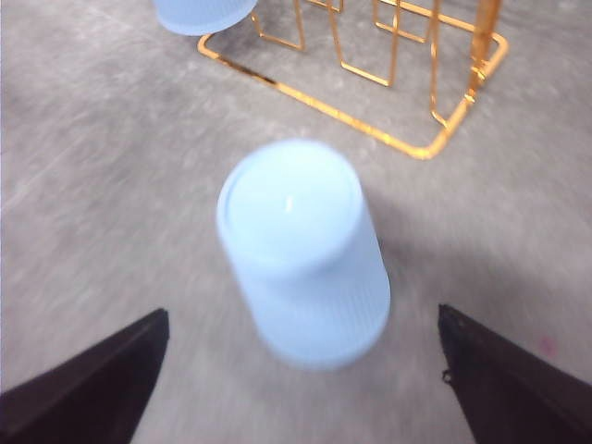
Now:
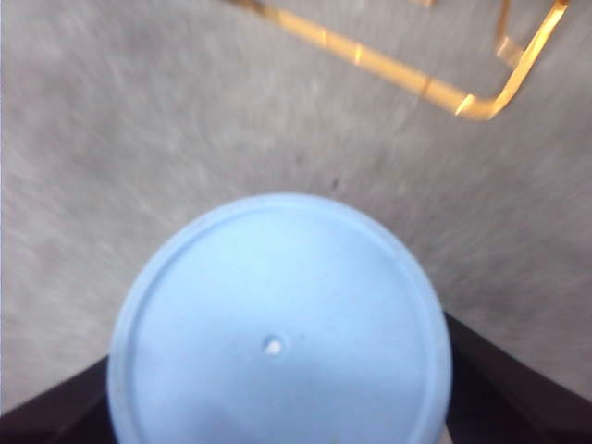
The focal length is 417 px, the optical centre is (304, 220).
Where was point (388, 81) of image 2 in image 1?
[355, 132]
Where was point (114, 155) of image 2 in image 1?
[140, 167]
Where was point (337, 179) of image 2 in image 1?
hidden
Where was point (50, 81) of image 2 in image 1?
[97, 114]
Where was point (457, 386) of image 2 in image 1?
on the gripper
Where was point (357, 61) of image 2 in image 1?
[335, 118]
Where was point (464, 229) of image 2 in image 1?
[405, 231]
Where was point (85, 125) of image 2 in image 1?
[121, 145]
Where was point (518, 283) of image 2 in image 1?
[443, 269]
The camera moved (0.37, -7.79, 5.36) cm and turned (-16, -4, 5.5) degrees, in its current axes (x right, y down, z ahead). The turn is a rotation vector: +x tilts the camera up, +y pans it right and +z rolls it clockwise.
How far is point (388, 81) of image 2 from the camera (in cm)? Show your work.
Same point in image 1: (355, 132)
Lens distortion: small
With the camera's turn undone = (355, 132) rotated by (16, 4, -5.5) degrees = (376, -9)
Parallax in y = -9 - 81 = -90 px
Pixels from centre = -9 - 220 = -229 px
Depth = (focal length × move down - pixels from centre × move ahead) / parallax = (417 × (-7.79) - (-229) × 5.36) / (-90) = (-3248.43 - (-1227.44)) / (-90) = -2020.99 / (-90) = 22.5 cm
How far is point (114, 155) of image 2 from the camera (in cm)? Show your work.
Same point in image 1: (140, 167)
Lens distortion: small
With the camera's turn undone = (140, 167) rotated by (16, 4, -5.5) degrees = (152, 60)
Parallax in y = 60 - 155 = -95 px
Pixels from centre = 60 - 220 = -160 px
Depth = (focal length × move down - pixels from centre × move ahead) / parallax = (417 × (-7.79) - (-160) × 5.36) / (-95) = (-3248.43 - (-857.6)) / (-95) = -2390.83 / (-95) = 25.2 cm
